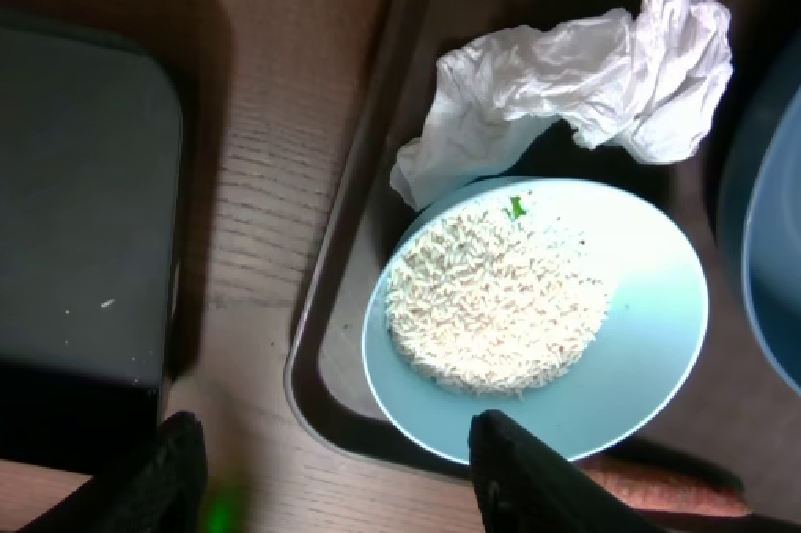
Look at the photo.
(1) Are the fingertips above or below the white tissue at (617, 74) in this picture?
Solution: below
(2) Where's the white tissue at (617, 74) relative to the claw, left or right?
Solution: right
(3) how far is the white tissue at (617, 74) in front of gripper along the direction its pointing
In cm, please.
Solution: 9.1 centimetres
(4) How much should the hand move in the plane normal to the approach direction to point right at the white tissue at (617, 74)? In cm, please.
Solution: right: 8.6 centimetres, then up: 5.4 centimetres
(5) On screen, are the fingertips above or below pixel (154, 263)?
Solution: below
